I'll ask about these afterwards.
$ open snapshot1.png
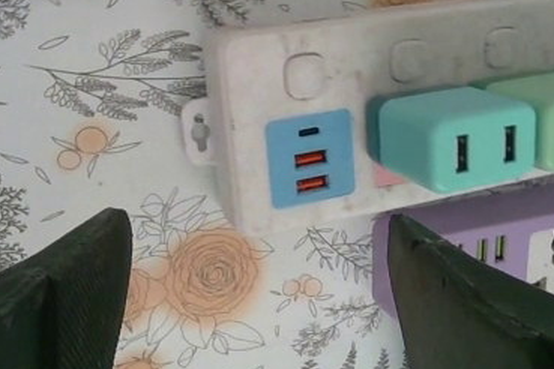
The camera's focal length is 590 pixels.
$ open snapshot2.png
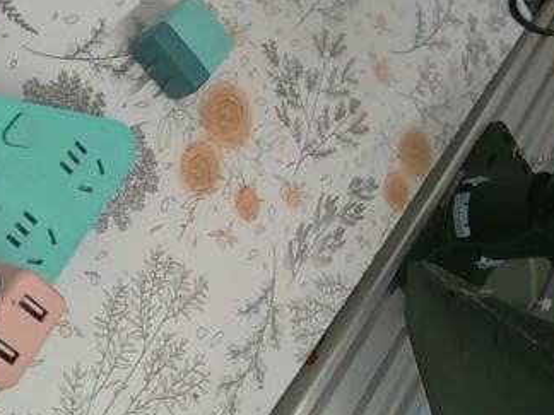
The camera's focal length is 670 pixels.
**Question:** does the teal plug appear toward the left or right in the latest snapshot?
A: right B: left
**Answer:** B: left

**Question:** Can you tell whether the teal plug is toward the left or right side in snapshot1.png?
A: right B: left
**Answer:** A: right

